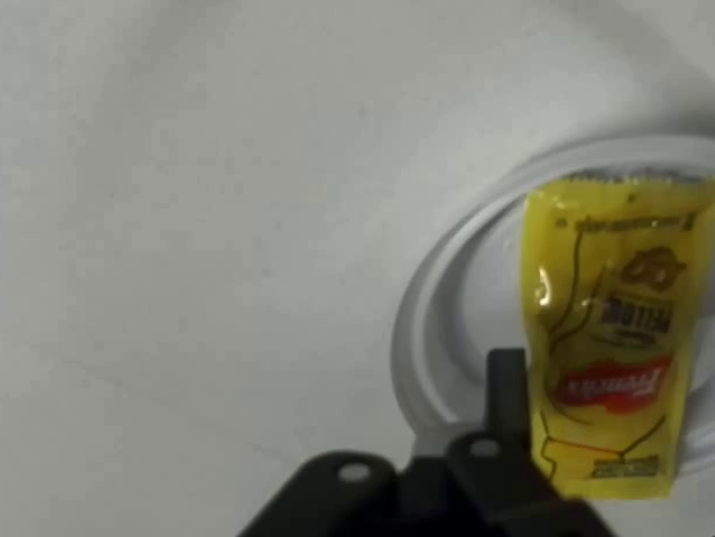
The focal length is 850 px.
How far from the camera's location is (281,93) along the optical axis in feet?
0.473

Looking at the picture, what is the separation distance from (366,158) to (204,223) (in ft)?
0.108

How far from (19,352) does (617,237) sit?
0.122 metres

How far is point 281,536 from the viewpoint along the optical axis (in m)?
0.106

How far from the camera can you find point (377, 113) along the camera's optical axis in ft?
0.480

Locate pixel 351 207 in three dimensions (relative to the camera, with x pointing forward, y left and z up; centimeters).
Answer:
(15.9, 0.1, 1.1)

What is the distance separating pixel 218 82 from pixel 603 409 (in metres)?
0.098

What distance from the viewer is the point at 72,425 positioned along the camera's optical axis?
0.656 feet

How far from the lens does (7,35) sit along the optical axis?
140 millimetres

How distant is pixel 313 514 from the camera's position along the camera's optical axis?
11.0cm

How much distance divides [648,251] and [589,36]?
0.044 m

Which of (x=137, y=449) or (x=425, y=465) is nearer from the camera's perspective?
(x=425, y=465)

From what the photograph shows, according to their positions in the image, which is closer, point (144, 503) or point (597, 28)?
point (597, 28)

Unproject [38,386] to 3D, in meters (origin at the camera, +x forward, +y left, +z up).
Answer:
(0.192, 0.066, -0.025)

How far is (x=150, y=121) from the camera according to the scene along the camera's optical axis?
0.149m

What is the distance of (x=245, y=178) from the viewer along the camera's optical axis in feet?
0.510

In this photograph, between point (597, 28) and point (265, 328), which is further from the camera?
point (265, 328)
